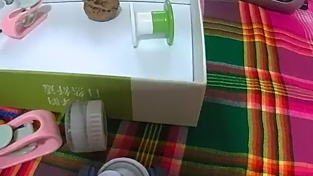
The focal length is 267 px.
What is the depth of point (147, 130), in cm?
15.2
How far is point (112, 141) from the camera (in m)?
0.149
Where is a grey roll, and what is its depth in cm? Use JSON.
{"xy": [85, 126], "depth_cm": 12.7}
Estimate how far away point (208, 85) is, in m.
0.171
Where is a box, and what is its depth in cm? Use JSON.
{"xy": [78, 93], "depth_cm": 14.6}
